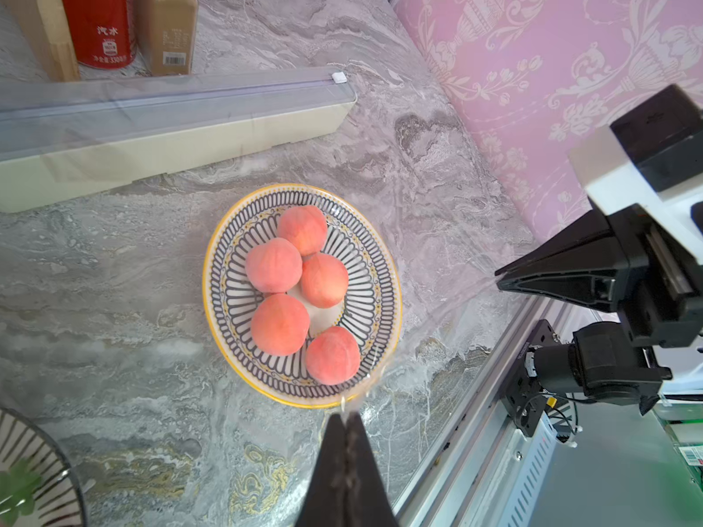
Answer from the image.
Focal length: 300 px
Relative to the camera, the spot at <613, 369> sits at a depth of 36.7 cm.
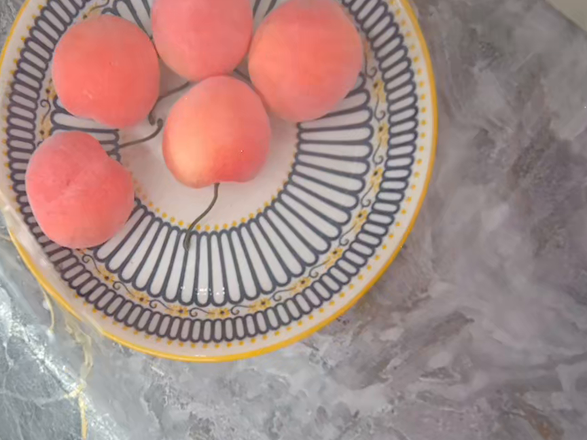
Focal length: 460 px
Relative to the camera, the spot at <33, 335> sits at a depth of 22.2 cm.
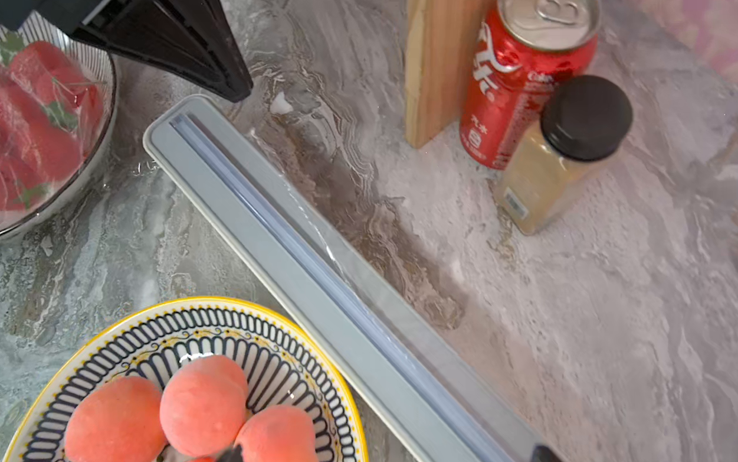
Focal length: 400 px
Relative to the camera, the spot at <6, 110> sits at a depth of 30.4 cm.
